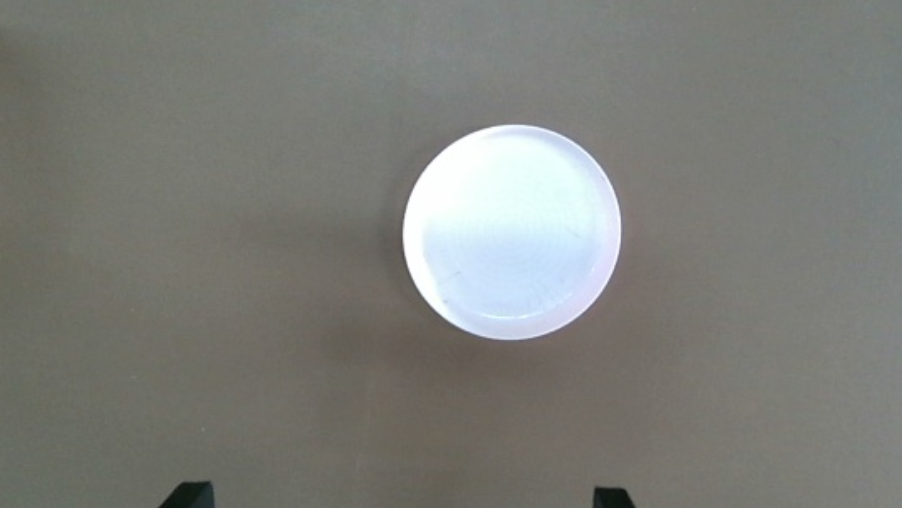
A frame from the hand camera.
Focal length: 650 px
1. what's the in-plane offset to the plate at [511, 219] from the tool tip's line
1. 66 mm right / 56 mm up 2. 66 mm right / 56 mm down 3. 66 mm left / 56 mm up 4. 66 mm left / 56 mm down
1
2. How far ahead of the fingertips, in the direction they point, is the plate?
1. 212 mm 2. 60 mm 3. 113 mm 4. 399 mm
4
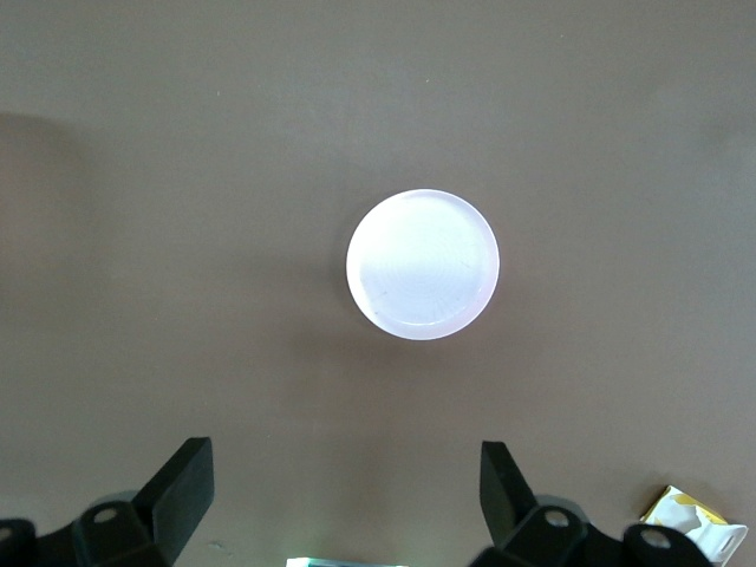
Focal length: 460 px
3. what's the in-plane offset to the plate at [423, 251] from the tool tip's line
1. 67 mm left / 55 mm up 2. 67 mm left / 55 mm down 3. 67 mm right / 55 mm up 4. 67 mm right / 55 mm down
3
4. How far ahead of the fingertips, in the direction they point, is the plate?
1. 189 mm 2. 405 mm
2
